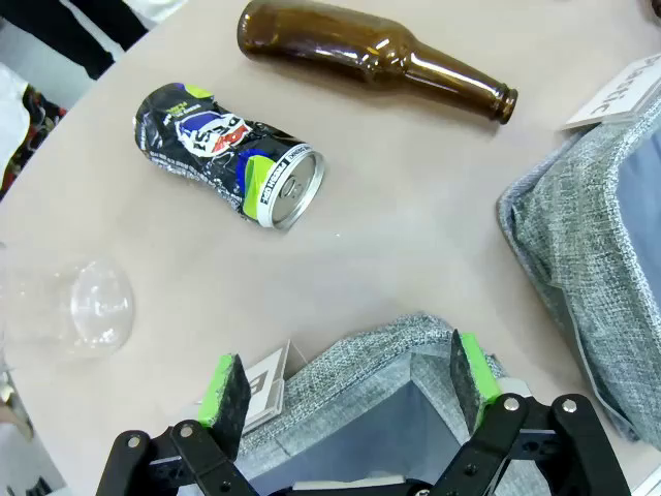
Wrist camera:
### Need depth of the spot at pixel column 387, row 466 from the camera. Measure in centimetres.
22.1 centimetres.

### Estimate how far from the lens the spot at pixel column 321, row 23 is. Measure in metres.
0.207 metres.

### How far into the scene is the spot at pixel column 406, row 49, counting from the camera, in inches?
8.0 inches.

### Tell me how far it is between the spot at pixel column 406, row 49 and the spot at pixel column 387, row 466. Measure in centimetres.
26.8 centimetres.

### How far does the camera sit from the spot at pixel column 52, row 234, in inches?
11.3 inches.

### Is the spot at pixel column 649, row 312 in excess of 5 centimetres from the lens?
Yes.

